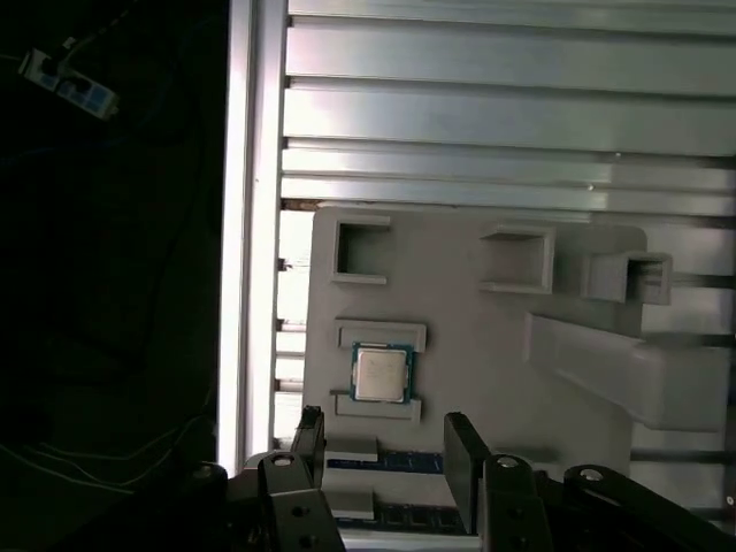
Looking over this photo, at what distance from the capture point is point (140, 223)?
1.123 m

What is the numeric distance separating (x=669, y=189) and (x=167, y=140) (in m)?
1.109

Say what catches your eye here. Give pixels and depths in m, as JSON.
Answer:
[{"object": "cpu", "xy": [380, 373], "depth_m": 0.283}, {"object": "light grey fixture plate", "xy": [483, 346], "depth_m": 0.296}]

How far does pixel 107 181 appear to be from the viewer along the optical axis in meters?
1.119

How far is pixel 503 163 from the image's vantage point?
300 mm

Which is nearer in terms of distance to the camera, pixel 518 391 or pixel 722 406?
pixel 722 406

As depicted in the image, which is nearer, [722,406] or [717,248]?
[722,406]

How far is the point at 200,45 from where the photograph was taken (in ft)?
3.636

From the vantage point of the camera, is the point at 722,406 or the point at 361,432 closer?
the point at 722,406

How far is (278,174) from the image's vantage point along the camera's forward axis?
300mm

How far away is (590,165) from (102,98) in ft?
3.914

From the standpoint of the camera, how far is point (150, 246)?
112.5 cm

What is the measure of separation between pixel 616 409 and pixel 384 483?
0.161 meters

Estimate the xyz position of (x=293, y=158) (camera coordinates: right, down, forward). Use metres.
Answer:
(-0.047, -0.083, 0.300)

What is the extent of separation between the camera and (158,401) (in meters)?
1.140

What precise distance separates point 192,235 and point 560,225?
39.38 inches

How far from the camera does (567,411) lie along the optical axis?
0.981 feet

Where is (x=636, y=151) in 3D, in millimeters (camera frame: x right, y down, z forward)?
(180, -89, 300)
